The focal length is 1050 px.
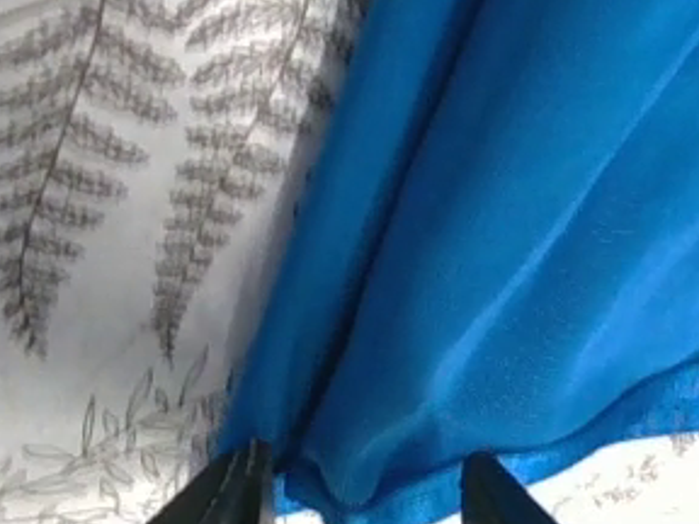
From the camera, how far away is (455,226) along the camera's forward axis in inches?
5.56

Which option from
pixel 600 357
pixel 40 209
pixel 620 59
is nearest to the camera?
pixel 40 209

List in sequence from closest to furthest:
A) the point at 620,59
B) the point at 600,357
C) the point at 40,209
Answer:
the point at 40,209
the point at 620,59
the point at 600,357

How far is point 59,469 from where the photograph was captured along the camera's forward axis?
14.0 cm

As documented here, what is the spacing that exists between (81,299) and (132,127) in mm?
23

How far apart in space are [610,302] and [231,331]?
0.220 feet

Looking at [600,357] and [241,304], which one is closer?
[241,304]

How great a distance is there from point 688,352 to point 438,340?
7.9cm

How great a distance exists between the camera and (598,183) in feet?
0.512

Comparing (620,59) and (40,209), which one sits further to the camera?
(620,59)

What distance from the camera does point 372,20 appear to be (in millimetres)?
124

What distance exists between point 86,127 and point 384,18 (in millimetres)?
37

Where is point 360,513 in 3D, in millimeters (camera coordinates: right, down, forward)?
(2, 41, 170)

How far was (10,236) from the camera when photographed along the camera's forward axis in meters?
0.116

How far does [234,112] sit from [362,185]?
0.83 inches

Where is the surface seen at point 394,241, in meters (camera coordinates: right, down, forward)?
(0.006, -0.003, 0.144)

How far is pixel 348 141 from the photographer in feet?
0.430

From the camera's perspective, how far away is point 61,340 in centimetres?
12.8

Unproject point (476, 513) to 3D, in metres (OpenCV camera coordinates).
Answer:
(0.015, 0.030, 0.124)

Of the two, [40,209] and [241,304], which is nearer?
[40,209]

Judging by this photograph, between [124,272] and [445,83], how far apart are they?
0.154 feet

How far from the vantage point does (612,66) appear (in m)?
0.138

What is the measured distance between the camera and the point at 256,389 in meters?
0.149
